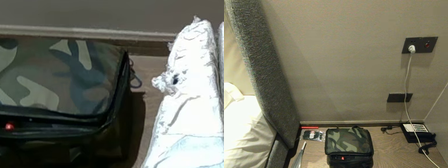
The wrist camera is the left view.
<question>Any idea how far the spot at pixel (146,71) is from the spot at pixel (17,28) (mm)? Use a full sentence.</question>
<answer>The distance from the spot at pixel (146,71) to the spot at pixel (17,28) is 363 millimeters.</answer>
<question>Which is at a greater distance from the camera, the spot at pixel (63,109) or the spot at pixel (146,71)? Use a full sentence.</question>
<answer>Comparing the spot at pixel (146,71) and the spot at pixel (63,109), the more distant object is the spot at pixel (146,71).</answer>
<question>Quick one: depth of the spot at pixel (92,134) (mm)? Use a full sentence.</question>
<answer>Measured from the camera, the spot at pixel (92,134) is 711 millimeters away.</answer>
